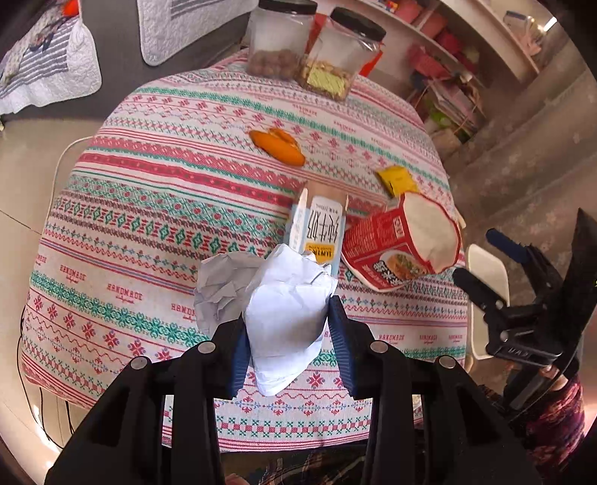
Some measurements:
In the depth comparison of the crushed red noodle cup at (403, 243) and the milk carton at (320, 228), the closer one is the crushed red noodle cup.
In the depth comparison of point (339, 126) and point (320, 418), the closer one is point (320, 418).
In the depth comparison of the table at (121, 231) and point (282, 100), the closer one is the table at (121, 231).
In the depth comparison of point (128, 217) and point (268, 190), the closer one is point (128, 217).
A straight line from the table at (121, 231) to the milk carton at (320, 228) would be 201 mm long.
